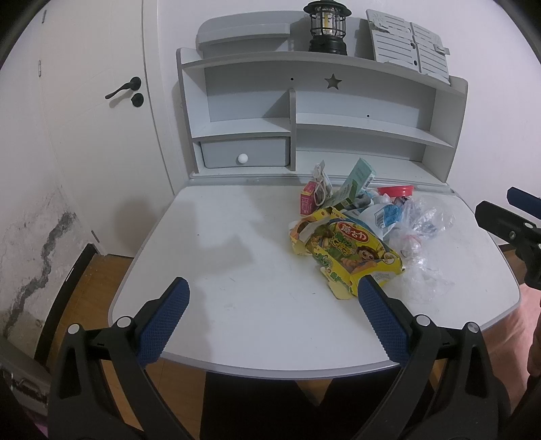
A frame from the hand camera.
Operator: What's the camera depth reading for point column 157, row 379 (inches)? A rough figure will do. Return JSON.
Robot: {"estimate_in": 24}
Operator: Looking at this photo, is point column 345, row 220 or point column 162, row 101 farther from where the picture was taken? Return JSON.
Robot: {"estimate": "point column 162, row 101"}
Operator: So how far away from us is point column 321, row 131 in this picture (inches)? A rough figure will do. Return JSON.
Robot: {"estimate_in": 22}
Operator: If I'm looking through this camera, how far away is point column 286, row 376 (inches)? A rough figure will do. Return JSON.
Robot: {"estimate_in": 7}
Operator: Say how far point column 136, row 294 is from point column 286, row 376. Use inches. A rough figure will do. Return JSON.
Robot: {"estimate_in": 9}
